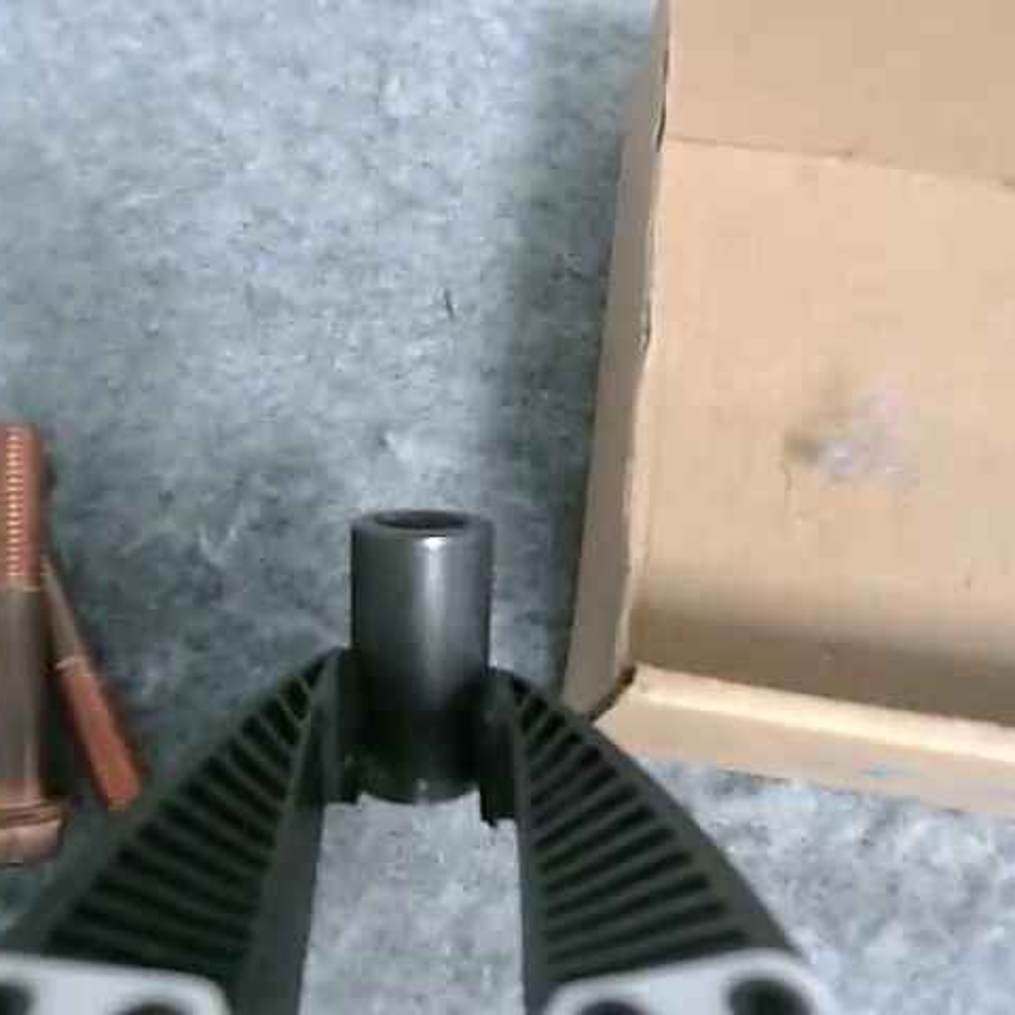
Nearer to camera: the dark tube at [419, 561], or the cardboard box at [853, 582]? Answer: dark tube
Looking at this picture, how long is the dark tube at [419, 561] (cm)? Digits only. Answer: 3.9
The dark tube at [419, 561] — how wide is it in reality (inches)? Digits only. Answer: 0.7
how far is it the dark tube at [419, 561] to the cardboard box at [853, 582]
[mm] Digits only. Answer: 106
